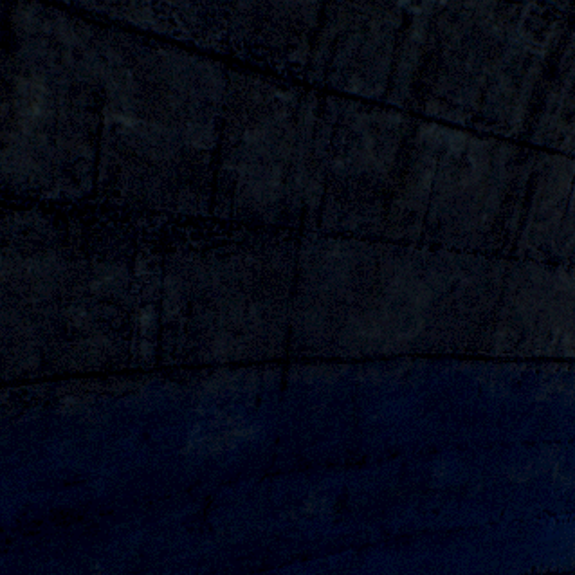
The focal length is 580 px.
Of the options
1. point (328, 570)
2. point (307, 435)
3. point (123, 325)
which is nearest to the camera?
point (123, 325)

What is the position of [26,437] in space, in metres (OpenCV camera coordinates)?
(-0.52, 0.31, 1.19)

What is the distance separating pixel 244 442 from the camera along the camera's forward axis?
5.01 feet

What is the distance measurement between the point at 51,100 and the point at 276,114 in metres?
0.47

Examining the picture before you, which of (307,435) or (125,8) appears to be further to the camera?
(307,435)

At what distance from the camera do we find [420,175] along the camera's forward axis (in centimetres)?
160

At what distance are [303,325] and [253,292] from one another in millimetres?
185

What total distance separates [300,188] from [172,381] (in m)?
0.56

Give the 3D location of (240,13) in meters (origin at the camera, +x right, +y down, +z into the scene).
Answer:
(-0.08, -0.54, 1.25)

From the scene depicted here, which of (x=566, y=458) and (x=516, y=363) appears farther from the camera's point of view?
(x=566, y=458)

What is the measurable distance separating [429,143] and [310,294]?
0.52 meters

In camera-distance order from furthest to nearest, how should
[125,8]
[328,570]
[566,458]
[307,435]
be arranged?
[566,458]
[328,570]
[307,435]
[125,8]

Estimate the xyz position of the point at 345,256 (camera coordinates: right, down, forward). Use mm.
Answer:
(161, -75, 1560)

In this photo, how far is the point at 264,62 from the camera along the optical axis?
132cm

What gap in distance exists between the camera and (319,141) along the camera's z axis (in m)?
1.45

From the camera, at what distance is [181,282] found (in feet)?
4.37

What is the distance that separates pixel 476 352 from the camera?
184 centimetres

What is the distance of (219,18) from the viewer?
123 cm

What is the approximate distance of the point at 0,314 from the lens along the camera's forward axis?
1.12 meters

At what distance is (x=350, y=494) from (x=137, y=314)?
915 mm

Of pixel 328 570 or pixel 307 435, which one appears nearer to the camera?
pixel 307 435

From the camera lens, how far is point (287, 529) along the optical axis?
167 centimetres

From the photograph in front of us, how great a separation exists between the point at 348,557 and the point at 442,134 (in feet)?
4.41
